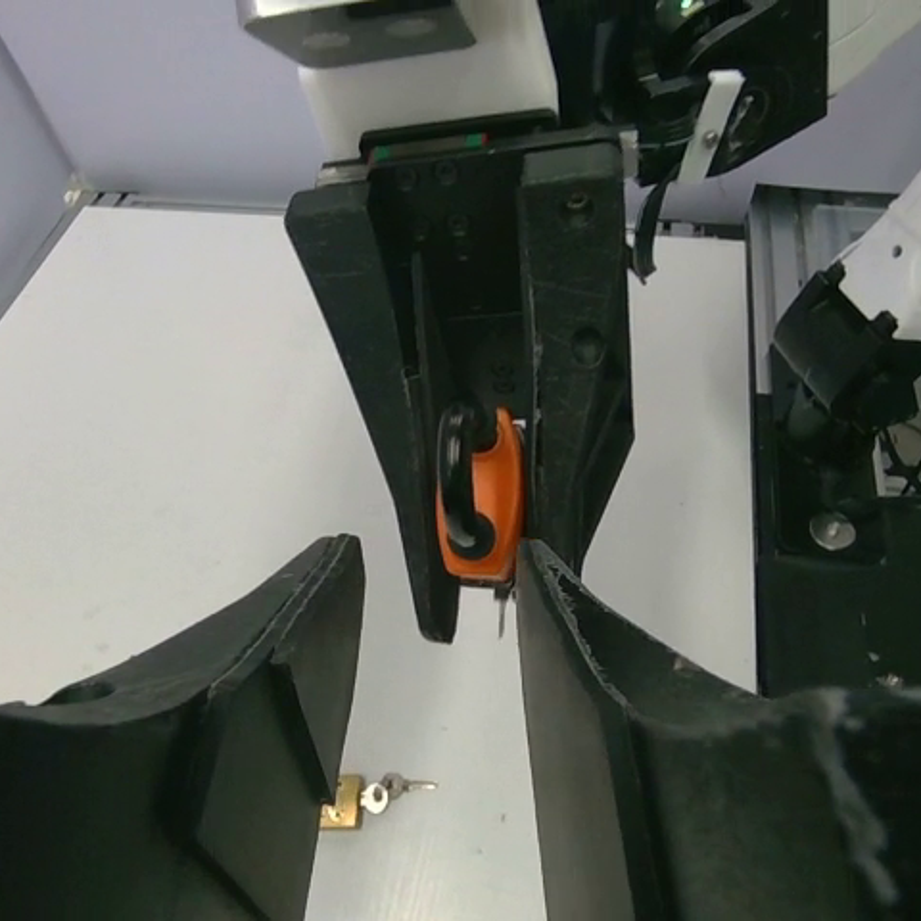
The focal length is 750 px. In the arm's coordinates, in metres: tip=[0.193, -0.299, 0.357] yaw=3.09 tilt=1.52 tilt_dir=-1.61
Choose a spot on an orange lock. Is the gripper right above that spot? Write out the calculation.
Orange lock: pixel (478, 507)
Where the gripper would land: (502, 853)
Offset right in the image ≈ 0.007 m (measured in the arm's xy plane; from this camera angle, the point appears left of the landing spot)
Offset up in the image ≈ 0.021 m
Image right, in the arm's axes = (cos(yaw), sin(yaw)) = (cos(3.09), sin(3.09)) = (-0.999, 0.052)
Image up, in the arm's axes = (-sin(yaw), cos(yaw)) = (-0.052, -0.999)
Move = offset right * image right + offset up * image up = 0.007 * (-0.999, 0.052) + 0.021 * (-0.052, -0.999) = (-0.008, -0.021) m
Goal = tip + move = (0.193, -0.299) + (-0.008, -0.021) = (0.185, -0.320) m
Distance to move = sqrt((-0.008)^2 + (-0.021)^2) = 0.022 m
Lined up (within 0.02 m)? 0.022 >= 0.02, so no
